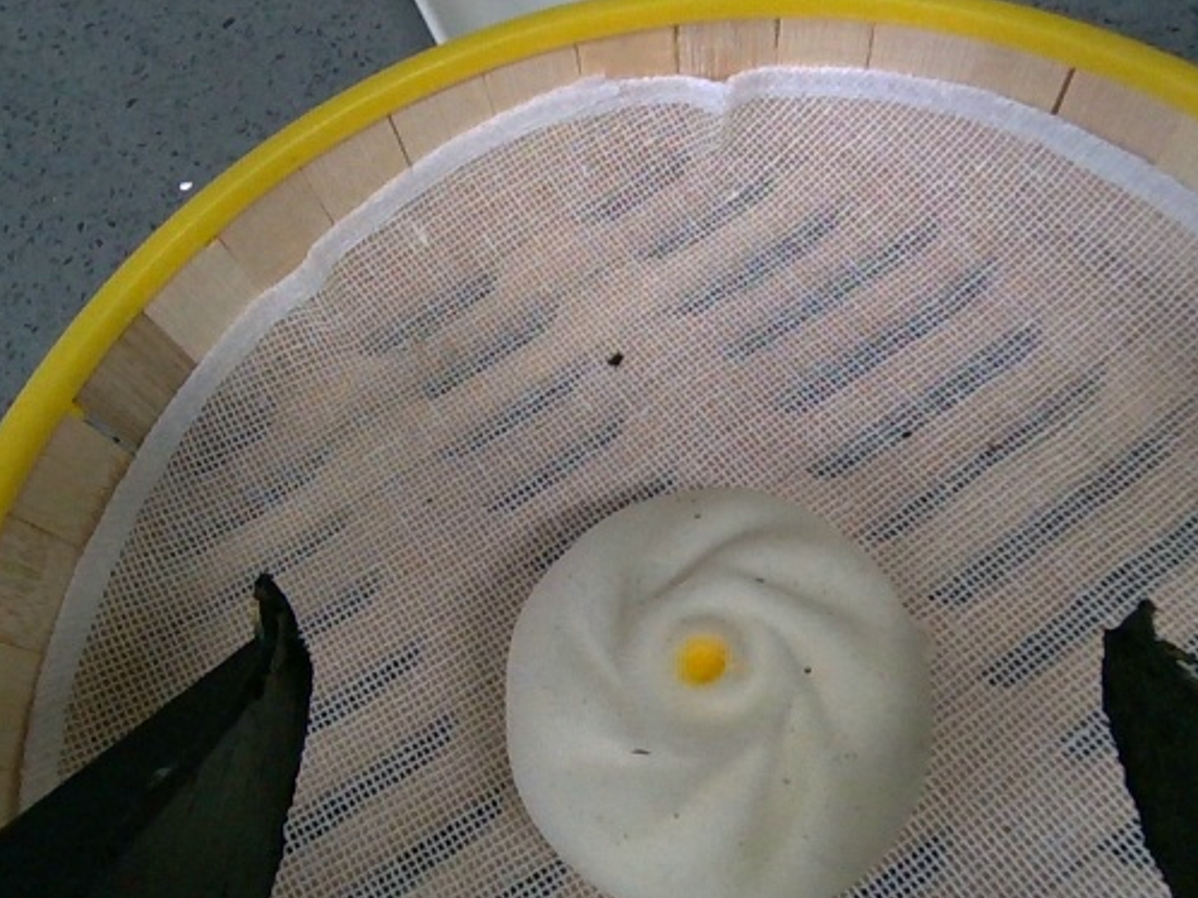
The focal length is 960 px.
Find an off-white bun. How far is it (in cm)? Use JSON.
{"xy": [740, 795], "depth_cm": 10.9}
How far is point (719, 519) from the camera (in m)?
0.128
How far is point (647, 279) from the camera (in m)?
0.179
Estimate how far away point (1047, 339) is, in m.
0.163
